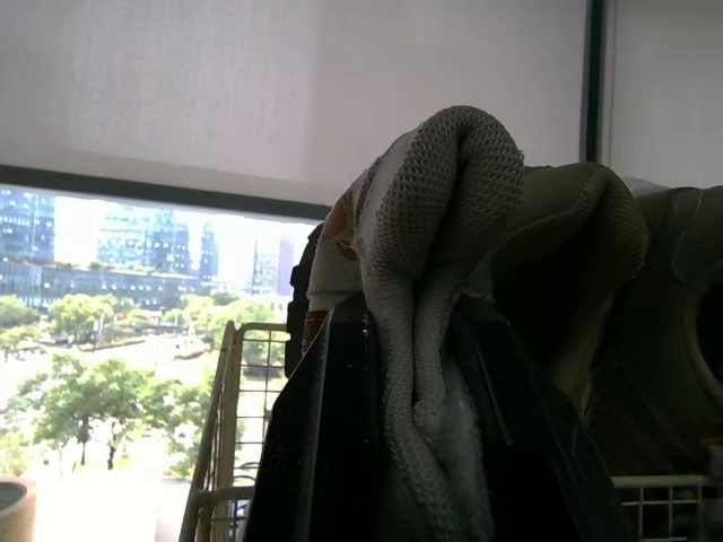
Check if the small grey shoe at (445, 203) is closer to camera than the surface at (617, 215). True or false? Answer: true
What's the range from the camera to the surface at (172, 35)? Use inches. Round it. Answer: 31 inches
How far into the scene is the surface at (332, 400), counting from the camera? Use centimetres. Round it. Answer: 6 centimetres
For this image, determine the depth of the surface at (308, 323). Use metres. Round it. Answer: 0.11 metres
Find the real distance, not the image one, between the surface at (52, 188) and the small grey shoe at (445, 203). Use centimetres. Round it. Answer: 87 centimetres
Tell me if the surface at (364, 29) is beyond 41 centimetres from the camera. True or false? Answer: true
